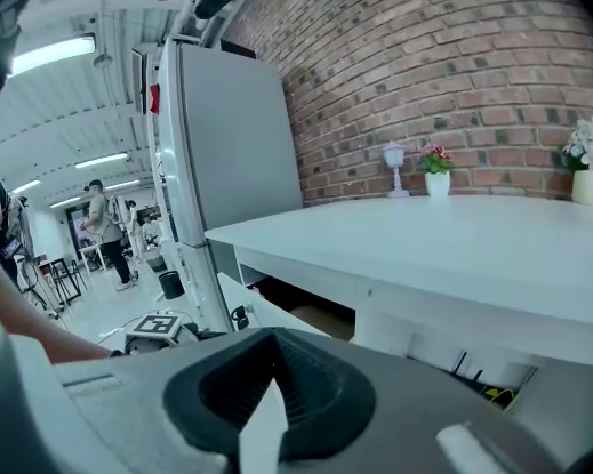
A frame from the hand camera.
The distance from the camera to the spot at x=217, y=200 comes out to 571 mm.
Of the spot at x=375, y=265 and the spot at x=168, y=291, the one in front from the camera's view is the spot at x=375, y=265.
Between the spot at x=402, y=106 and the spot at x=149, y=119, the lens is nearest to the spot at x=402, y=106.
